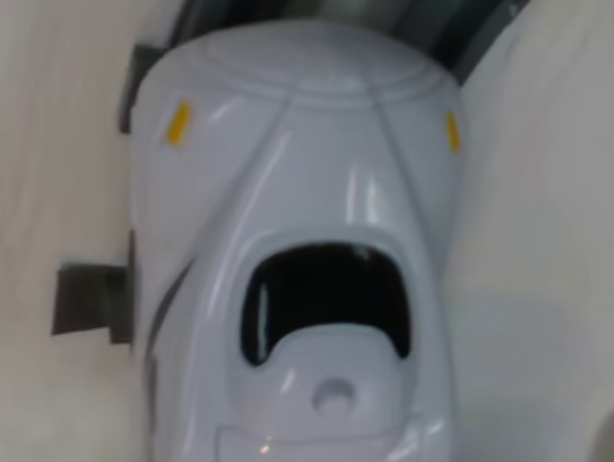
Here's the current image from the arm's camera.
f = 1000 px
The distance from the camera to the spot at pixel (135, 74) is 21.3 centimeters.
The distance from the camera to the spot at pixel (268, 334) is 17.3 centimeters.
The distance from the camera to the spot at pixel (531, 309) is 29.8 centimeters.
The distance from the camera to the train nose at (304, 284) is 17.1 centimeters.
